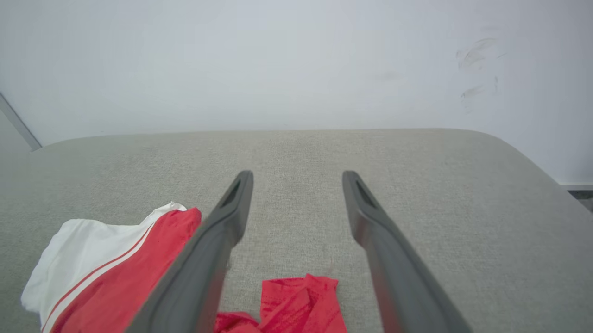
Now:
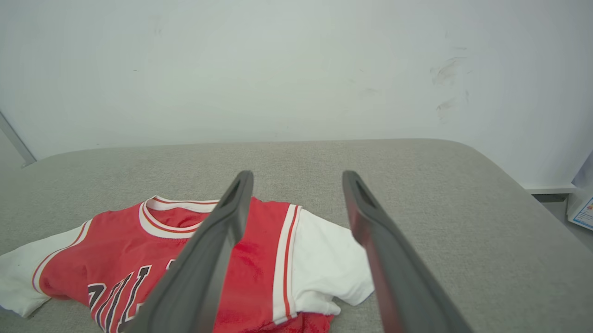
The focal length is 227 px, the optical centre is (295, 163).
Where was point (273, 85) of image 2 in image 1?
[283, 69]
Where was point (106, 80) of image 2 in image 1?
[108, 64]
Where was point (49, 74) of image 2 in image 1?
[50, 57]
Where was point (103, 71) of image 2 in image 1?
[104, 54]
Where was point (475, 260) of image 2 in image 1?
[516, 271]
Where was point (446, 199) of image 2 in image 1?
[479, 198]
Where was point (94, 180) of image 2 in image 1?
[93, 169]
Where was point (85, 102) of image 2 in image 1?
[87, 87]
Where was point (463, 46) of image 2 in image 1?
[495, 26]
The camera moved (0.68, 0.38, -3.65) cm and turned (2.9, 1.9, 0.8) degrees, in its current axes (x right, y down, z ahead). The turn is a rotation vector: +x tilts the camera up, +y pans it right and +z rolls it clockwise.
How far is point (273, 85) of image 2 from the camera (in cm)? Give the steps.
Match in image 1: (283, 69)
Lens distortion: small
Without the rotation = (283, 69) rotated by (-2.9, -1.9, -0.8) degrees = (275, 82)
Shift in y = 82 - 85 = -3 px, too small to triangulate
Depth ≈ 61.2 cm
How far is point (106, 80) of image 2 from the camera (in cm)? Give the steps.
Match in image 1: (108, 64)
Lens distortion: too large to triangulate
Depth ≈ 63.9 cm
